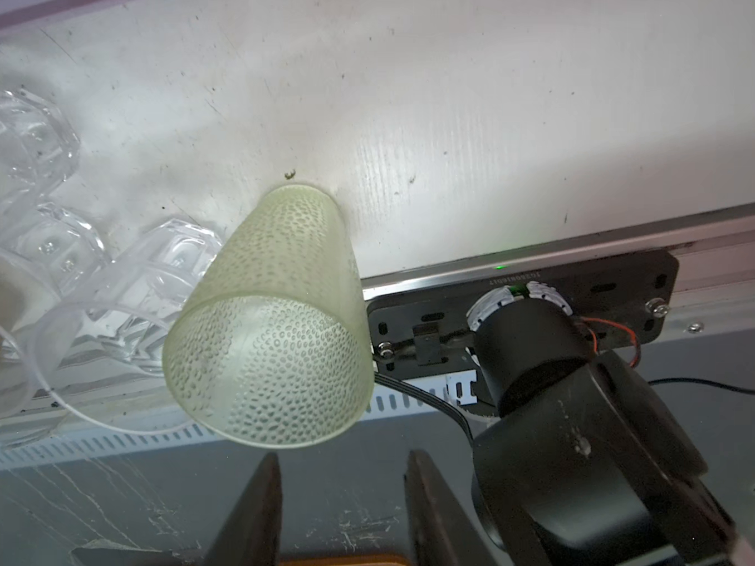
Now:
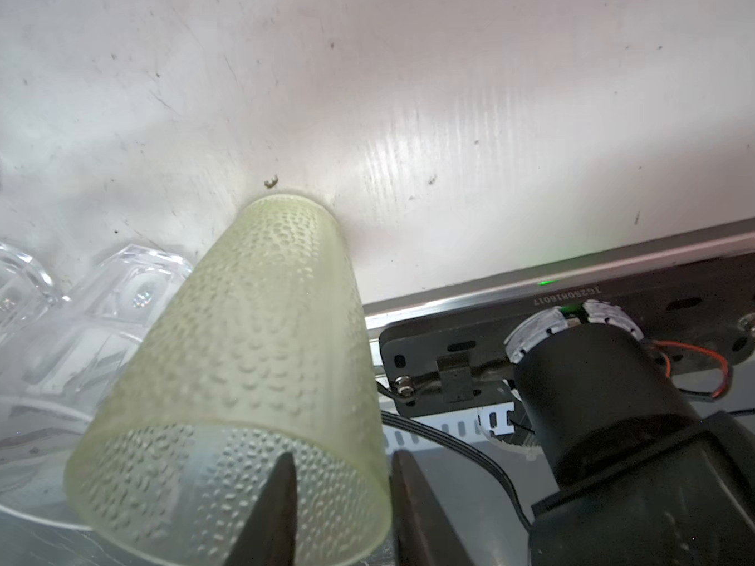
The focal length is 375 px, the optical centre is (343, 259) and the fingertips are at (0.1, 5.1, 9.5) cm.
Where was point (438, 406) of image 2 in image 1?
[413, 370]
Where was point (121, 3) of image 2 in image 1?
[193, 37]
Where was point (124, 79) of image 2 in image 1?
[187, 90]
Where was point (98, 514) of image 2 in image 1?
[173, 382]
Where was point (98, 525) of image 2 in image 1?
[173, 389]
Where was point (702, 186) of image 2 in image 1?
[613, 196]
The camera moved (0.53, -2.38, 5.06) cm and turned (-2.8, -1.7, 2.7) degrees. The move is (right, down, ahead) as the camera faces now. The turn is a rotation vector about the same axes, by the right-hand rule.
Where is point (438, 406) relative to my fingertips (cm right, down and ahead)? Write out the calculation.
Match in image 1: (413, 370)
Lens distortion: small
Corrected for the turn = (413, 370) rotated by (2.8, 1.7, -2.7) degrees = (428, 347)
Shift in y = 347 - 406 = -59 px
Pixels from centre = 347 - 259 = 88 px
Depth = (focal length * move down - pixels from centre * move ahead) / shift = (375 * (-2.38) - 88 * 5.06) / (-59) = (-892.5 - 445.28) / (-59) = -1337.78 / (-59) = 22.7 cm
Right of the camera ~ 5.8 cm
Down from the camera ~ 8.3 cm
From the fingertips = (right, down, depth) - fingertips = (5.8, 8.3, 22.7) - (0.1, 5.1, 9.5) = (5.7, 3.2, 13.2) cm
Is that point where the fingertips would close? no
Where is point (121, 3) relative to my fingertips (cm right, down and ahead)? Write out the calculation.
Match in image 1: (193, 37)
Lens distortion: small
Corrected for the turn = (193, 37) rotated by (2.8, 1.7, -2.7) degrees = (191, 22)
Shift in x = 191 - 121 = 70 px
Pixels from centre = 191 - 343 = -152 px
Depth = (focal length * move right - pixels from centre * move ahead) / shift = (375 * 0.53 - (-152) * 5.06) / 70 = (198.75 - (-769.12)) / 70 = 967.87 / 70 = 13.8 cm
Right of the camera ~ -8.2 cm
Down from the camera ~ -8.8 cm
From the fingertips = (right, down, depth) - fingertips = (-8.2, -8.8, 13.8) - (0.1, 5.1, 9.5) = (-8.3, -13.9, 4.3) cm
Is that point where the fingertips would close? no
